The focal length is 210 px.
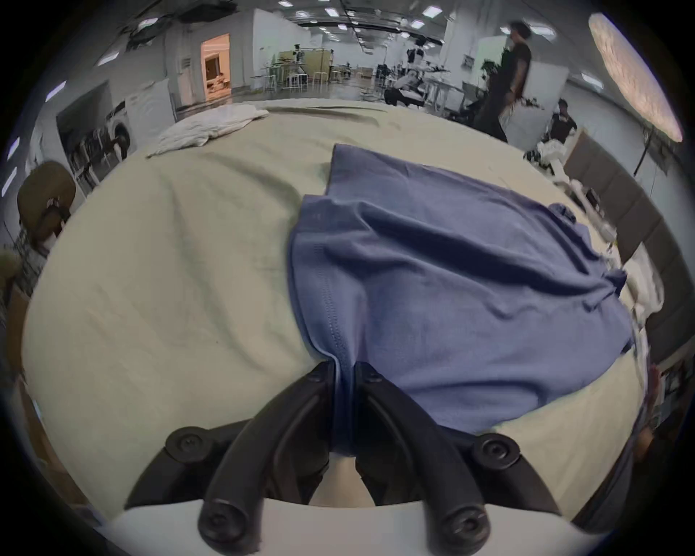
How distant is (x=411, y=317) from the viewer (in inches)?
4.85

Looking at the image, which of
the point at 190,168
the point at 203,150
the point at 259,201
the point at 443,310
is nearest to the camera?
the point at 443,310

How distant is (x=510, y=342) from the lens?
0.12 meters

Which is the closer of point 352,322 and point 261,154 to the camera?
point 352,322

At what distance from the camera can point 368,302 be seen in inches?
5.15

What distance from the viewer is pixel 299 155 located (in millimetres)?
239

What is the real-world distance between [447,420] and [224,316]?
0.15 m

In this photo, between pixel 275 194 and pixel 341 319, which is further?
pixel 275 194

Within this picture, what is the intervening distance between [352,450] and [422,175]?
271 millimetres

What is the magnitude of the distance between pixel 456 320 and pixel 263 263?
0.14m

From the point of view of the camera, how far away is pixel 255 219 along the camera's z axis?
0.541ft

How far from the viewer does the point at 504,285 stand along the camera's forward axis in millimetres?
148

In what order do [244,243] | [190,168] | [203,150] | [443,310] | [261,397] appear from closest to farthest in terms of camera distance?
[261,397] < [443,310] < [244,243] < [190,168] < [203,150]

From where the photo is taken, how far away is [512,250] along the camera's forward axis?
174 millimetres

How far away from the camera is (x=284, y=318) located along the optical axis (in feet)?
0.40

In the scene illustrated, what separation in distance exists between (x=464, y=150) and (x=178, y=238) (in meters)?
0.54

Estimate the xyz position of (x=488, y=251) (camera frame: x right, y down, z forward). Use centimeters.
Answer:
(12.1, -2.4, 15.0)

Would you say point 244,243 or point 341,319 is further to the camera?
point 244,243

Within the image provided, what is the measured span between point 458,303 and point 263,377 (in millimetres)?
136

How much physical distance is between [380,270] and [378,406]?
9.2cm

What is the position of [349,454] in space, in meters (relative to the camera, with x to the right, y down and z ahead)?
(0.001, 0.093, 0.083)

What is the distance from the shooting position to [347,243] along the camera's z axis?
14.3 cm

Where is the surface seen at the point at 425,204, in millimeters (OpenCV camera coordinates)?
(78, -75, 189)
